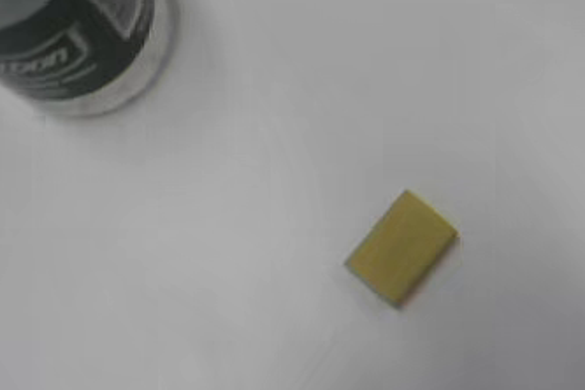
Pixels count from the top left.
Before the grasp: does the yellow eraser at (x=401, y=248) fit within a 2 centimeters grip aperture?
No.

what is distance of the yellow eraser at (x=401, y=248) to the camera
27 centimeters.

